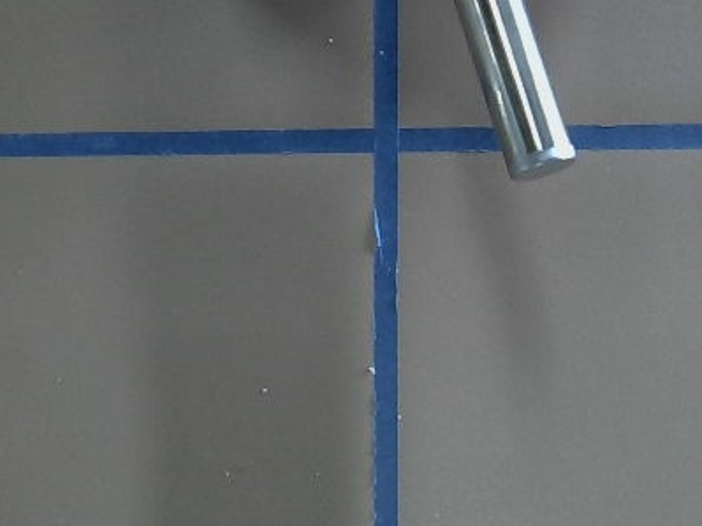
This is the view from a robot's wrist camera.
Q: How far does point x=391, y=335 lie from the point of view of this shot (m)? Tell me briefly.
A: The distance from the camera to point x=391, y=335 is 0.337 meters.
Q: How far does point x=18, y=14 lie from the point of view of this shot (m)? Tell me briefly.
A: The distance from the camera to point x=18, y=14 is 0.354 meters.
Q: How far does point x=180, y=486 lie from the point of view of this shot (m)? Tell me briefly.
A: The distance from the camera to point x=180, y=486 is 0.354 meters.
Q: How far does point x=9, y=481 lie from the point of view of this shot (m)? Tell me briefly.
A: The distance from the camera to point x=9, y=481 is 0.365 meters.
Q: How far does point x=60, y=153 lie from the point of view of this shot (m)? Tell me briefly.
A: The distance from the camera to point x=60, y=153 is 0.355 meters.
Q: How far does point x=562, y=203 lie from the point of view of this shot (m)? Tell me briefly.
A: The distance from the camera to point x=562, y=203 is 0.325 meters.
